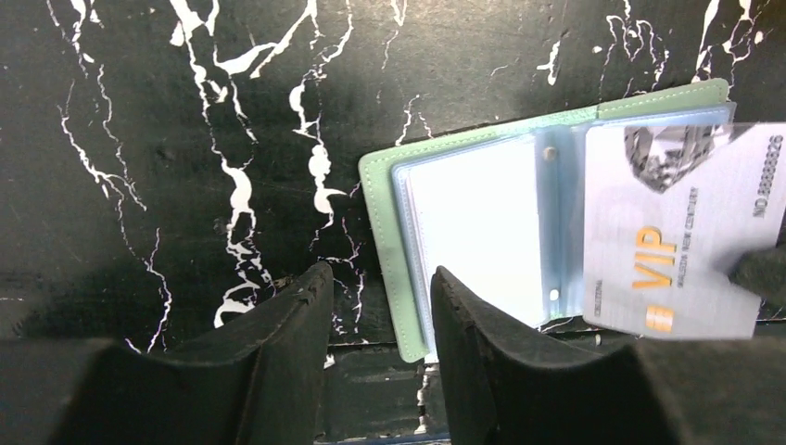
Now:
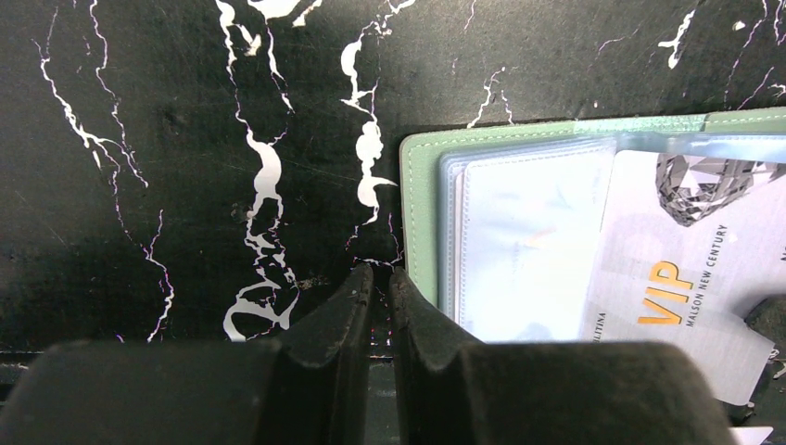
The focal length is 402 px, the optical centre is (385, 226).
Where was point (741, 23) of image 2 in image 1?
[598, 47]
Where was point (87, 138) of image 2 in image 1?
[97, 175]
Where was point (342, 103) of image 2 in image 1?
[294, 132]
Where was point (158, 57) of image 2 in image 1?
[149, 109]
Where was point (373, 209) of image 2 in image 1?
[329, 215]
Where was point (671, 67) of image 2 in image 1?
[551, 83]
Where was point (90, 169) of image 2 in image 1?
[100, 199]
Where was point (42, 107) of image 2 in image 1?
[62, 154]
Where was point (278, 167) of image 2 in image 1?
[249, 186]
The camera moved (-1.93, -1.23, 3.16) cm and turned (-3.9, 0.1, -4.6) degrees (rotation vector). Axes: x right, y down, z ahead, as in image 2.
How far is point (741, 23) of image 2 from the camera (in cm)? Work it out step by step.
Same point in image 1: (598, 47)
Lens distortion: small
Without the rotation = (598, 47) rotated by (3.9, -0.1, 4.6) degrees = (619, 32)
Parallax in x = 619 − 741 = -122 px
Pixels from centre = 619 − 385 = 234 px
Depth = (focal length × move right − pixels from centre × move ahead) / parallax = (402 × (-1.93) − 234 × 3.16) / (-122) = (-775.86 − 739.44) / (-122) = -1515.3 / (-122) = 12.4 cm
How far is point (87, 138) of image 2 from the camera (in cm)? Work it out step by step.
Same point in image 1: (97, 175)
Lens distortion: small
Without the rotation = (97, 175) rotated by (3.9, -0.1, 4.6) degrees = (98, 123)
Parallax in y = 123 − 138 = -15 px
Pixels from centre = 123 − 226 = -103 px
Depth = (focal length × move down − pixels from centre × move ahead) / parallax = (402 × (-1.23) − (-103) × 3.16) / (-15) = (-494.46 − (-325.48)) / (-15) = -168.98 / (-15) = 11.3 cm
